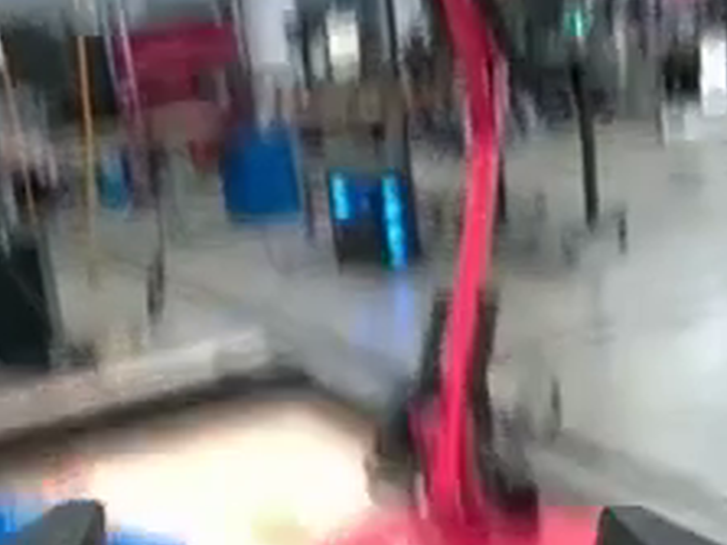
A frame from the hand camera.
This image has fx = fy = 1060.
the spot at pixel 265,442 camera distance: 0.74 m.
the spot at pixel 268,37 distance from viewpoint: 5.24 m.
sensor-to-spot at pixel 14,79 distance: 4.89 m.
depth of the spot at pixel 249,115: 5.28 m.
